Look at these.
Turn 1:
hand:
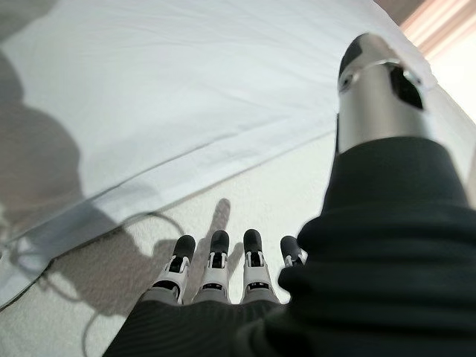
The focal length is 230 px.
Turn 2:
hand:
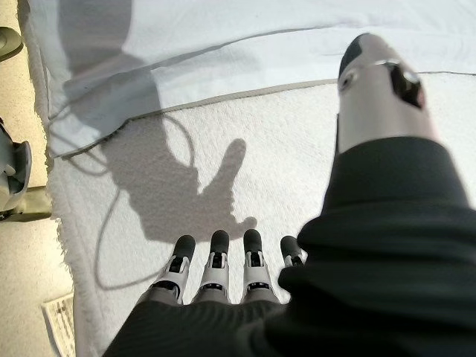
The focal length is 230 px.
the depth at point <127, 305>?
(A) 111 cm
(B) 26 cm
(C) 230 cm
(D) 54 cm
B
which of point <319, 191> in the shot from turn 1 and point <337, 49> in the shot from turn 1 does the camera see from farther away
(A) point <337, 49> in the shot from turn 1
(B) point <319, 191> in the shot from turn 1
A
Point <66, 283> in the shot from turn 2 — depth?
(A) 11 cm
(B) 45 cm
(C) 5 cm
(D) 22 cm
B
